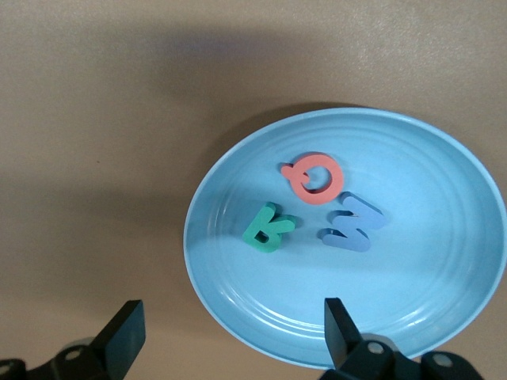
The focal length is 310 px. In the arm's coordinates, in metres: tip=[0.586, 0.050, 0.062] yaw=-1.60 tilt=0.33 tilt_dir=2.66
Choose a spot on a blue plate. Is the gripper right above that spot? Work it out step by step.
Blue plate: pixel (430, 271)
Going straight down, the gripper lands at: (250, 246)
Error right in the picture ≈ 0.122 m
Error up in the picture ≈ -0.012 m
Picture right, in the arm's axes = (cos(yaw), sin(yaw)) = (cos(-1.60), sin(-1.60)) = (-0.029, -1.000)
Picture up, in the arm's axes = (-sin(yaw), cos(yaw)) = (1.000, -0.029)
Move = error right × picture right + error up × picture up = 0.122 × (-0.029, -1.000) + (-0.012) × (1.000, -0.029) = (-0.016, -0.122) m
Target = tip + move = (0.586, 0.050) + (-0.016, -0.122) = (0.570, -0.072) m
Length of the move = √((-0.016)² + (-0.122)²) = 0.123 m
Lined up (within 0.02 m)? 0.123 ≥ 0.02, so no
